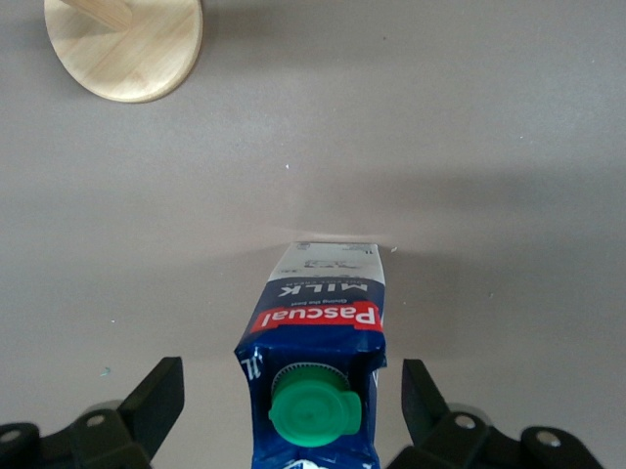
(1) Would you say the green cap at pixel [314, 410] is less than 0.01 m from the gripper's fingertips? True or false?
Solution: false
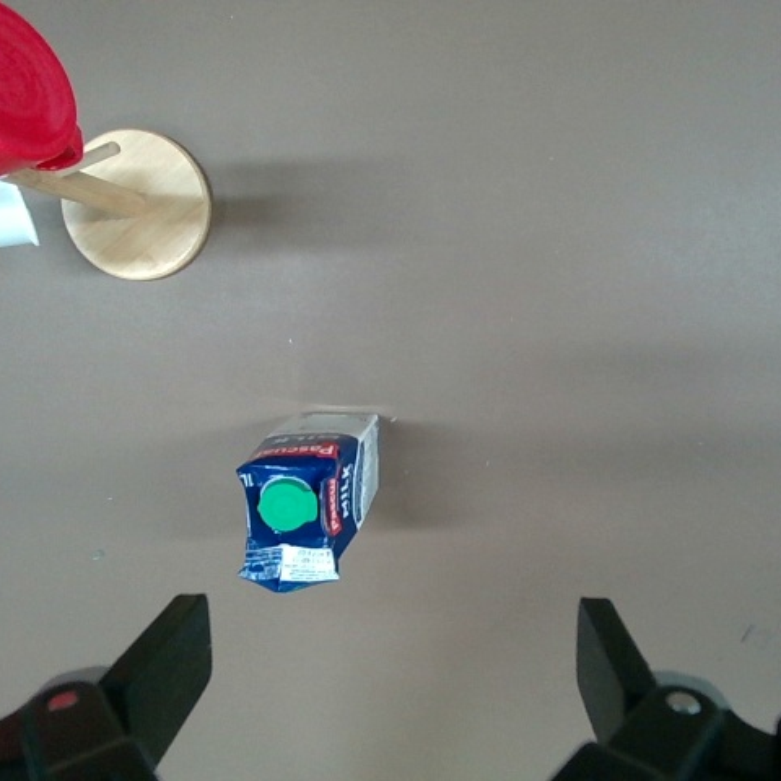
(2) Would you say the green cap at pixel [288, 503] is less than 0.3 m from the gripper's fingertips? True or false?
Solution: true
